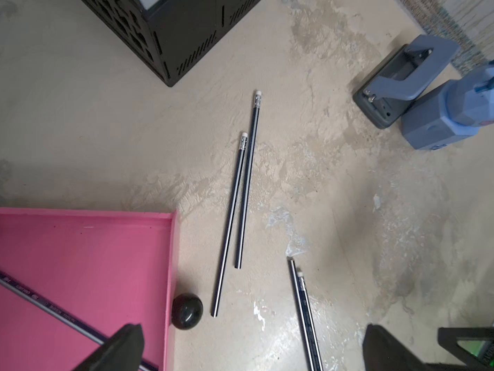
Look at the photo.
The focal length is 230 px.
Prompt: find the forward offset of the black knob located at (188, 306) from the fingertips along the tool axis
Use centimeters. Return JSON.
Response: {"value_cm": 8.9}

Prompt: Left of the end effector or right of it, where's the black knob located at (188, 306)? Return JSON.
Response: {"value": "left"}

